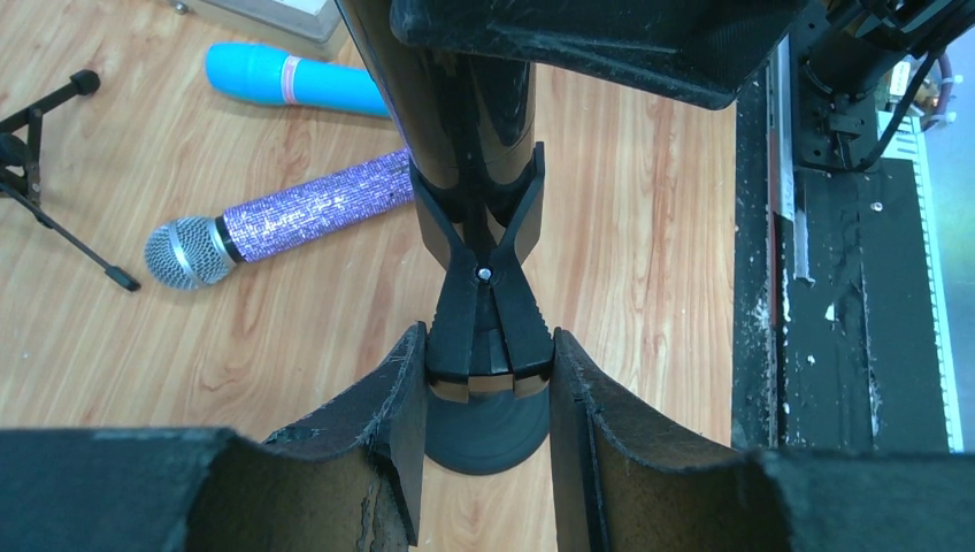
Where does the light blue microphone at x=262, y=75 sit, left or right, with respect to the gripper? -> left
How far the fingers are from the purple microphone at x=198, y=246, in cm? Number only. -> 27.0
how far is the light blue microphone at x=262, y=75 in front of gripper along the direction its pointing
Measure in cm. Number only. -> 28.4
